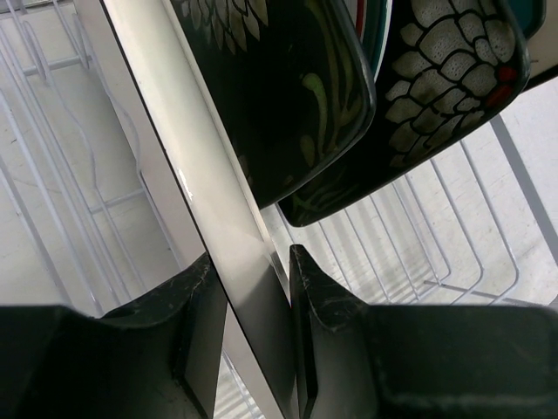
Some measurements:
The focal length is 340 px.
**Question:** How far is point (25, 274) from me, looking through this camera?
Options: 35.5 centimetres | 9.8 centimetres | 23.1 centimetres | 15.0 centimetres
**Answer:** 23.1 centimetres

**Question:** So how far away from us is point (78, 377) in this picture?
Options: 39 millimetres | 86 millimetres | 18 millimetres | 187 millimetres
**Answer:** 39 millimetres

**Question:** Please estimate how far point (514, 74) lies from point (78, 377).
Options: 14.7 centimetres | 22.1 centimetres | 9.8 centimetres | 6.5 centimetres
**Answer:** 14.7 centimetres

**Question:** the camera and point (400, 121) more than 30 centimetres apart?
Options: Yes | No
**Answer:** No

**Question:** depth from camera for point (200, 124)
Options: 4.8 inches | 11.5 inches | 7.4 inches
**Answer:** 4.8 inches

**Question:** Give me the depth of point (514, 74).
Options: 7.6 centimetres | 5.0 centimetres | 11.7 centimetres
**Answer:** 11.7 centimetres

